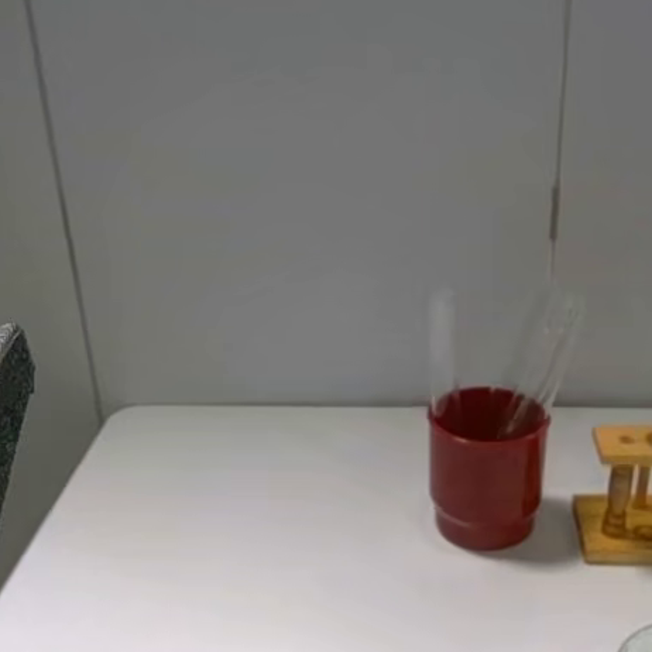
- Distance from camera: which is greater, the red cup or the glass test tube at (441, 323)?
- The glass test tube
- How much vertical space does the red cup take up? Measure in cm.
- 7.9 centimeters
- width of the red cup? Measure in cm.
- 7.2 centimeters
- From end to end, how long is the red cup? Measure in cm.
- 11.2 centimeters
